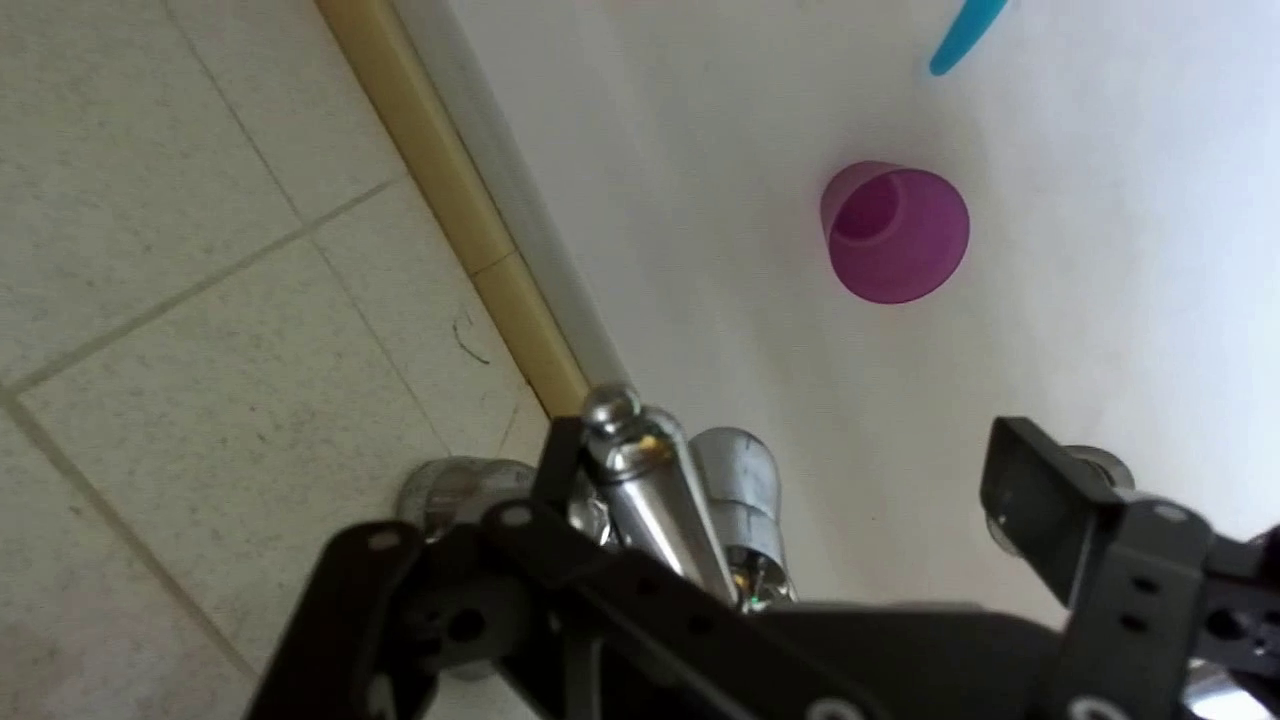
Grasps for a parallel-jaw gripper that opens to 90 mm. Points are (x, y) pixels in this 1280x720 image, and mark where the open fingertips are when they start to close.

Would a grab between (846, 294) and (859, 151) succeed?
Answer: Yes

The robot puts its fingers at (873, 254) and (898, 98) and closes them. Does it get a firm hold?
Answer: No

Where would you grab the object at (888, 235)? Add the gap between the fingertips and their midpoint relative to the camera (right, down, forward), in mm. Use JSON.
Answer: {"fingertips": [[827, 278], [947, 167]], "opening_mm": 90, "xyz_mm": [141, -82, 432]}

